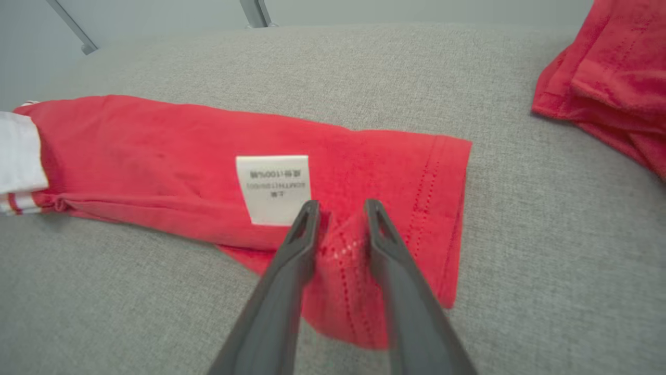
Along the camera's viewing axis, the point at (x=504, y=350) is 0.09m out.
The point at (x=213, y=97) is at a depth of 0.23m.
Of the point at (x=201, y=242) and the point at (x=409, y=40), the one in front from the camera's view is the point at (x=201, y=242).
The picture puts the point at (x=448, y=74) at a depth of 0.19m.
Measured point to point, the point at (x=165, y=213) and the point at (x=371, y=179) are 0.11m apart.
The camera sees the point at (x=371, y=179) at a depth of 0.12m.
